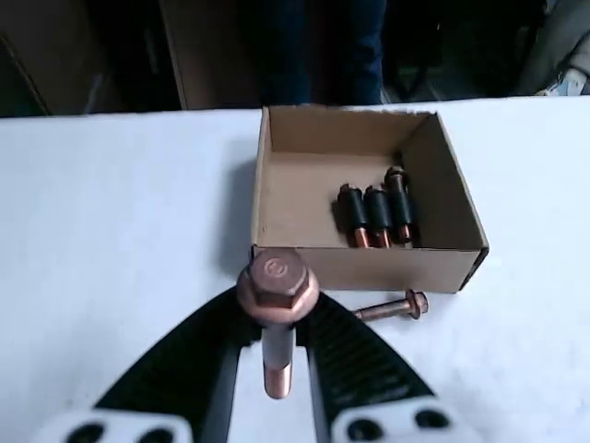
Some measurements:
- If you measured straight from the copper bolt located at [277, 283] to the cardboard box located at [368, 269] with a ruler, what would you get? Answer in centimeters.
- 17.5 centimeters
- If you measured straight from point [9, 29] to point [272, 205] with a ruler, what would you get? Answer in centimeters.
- 78.1 centimeters
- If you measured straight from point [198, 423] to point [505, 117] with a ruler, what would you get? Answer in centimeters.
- 45.7 centimeters
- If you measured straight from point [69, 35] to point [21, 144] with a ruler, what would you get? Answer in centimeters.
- 81.6 centimeters
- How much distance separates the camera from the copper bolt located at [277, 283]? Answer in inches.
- 4.4 inches
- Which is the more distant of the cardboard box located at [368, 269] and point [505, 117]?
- point [505, 117]
